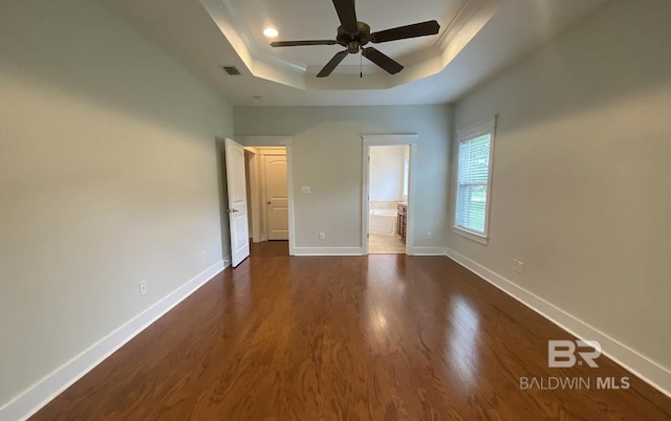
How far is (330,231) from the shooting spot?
4555mm

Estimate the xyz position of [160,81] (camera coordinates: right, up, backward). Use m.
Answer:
(-1.72, 1.28, -2.46)

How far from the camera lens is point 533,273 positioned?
2562 millimetres

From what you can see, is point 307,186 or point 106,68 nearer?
point 106,68

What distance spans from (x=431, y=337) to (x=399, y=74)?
320cm

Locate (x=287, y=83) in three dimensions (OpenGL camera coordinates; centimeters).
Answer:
(-65, 172, -338)

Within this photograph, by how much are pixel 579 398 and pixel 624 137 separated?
68.8 inches

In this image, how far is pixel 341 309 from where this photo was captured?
2.54 meters

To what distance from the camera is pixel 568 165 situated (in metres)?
2.16

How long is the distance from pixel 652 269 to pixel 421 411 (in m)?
1.73

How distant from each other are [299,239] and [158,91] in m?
2.92

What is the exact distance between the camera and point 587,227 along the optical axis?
6.59 ft

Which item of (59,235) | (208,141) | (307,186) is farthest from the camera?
(307,186)

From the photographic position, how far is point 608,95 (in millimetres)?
1836

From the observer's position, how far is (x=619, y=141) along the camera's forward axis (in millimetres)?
1781

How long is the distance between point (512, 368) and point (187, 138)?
373 cm

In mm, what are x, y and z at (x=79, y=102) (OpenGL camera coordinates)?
(-1714, 726, -1669)

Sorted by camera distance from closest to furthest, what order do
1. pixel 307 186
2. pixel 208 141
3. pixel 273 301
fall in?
pixel 273 301 < pixel 208 141 < pixel 307 186

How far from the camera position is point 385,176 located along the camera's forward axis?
298 inches

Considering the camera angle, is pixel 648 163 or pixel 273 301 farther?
pixel 273 301

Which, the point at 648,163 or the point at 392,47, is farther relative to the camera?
the point at 392,47

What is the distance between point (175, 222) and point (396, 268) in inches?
118

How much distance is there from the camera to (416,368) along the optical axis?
172cm
